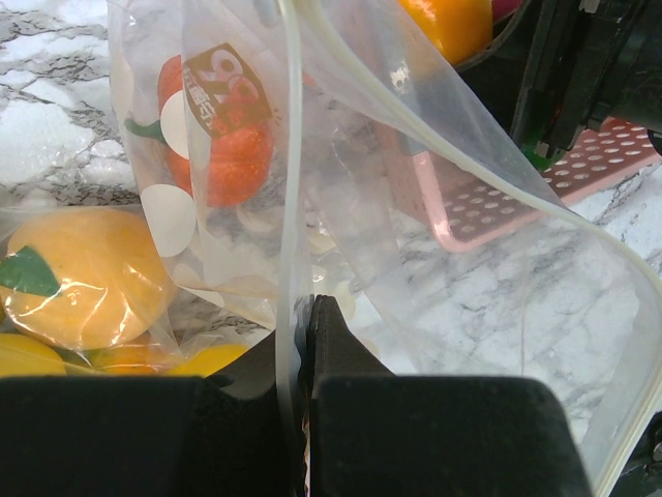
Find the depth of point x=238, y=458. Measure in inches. 1.8in
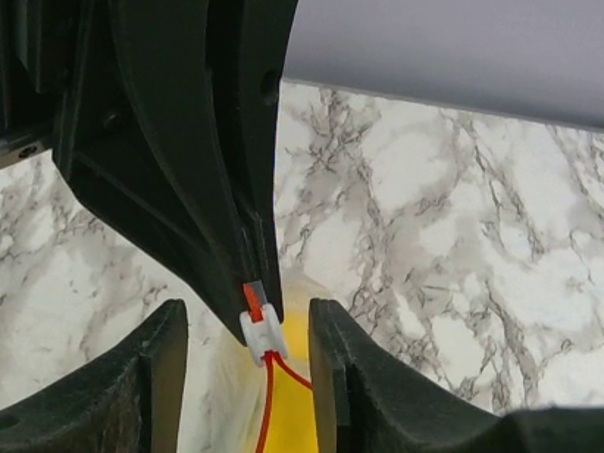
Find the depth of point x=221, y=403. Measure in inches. 15.9in
